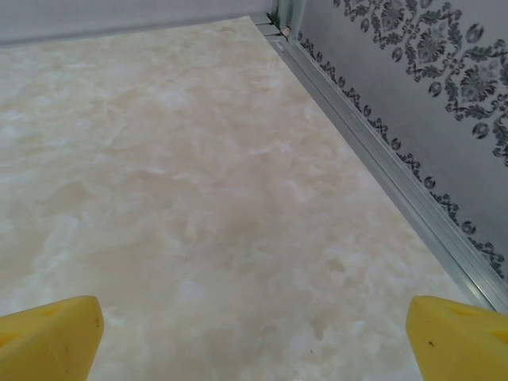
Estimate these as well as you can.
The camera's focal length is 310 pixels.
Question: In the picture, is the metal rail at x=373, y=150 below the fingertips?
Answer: No.

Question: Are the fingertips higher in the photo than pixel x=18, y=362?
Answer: Yes.

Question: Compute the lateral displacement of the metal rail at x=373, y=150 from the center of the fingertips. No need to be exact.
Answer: Looks like 12 centimetres right.

